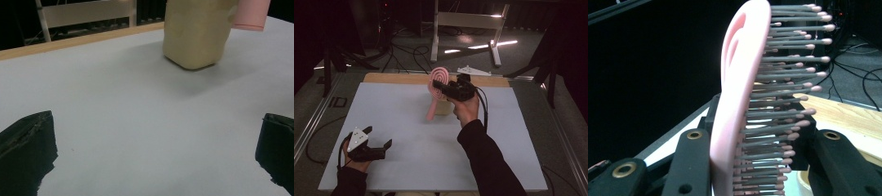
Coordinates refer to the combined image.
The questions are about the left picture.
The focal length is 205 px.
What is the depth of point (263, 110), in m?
0.26
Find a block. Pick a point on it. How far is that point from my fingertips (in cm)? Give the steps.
Where the fingertips would meet: pixel (153, 125), depth ≈ 11.4 cm
Block: pixel (196, 31), depth ≈ 28.1 cm
Ahead = object depth - fingertip depth = 28.1 - 11.4 = 16.7 cm
Right of the fingertips ≈ 7.3 cm
Down from the fingertips ≈ -11.9 cm
Total distance = √(ahead² + right² + down²) = √(16.7² + 7.3² + (-11.9)²) = 21.8 cm
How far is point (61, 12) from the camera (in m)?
1.50
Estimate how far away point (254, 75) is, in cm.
32.2
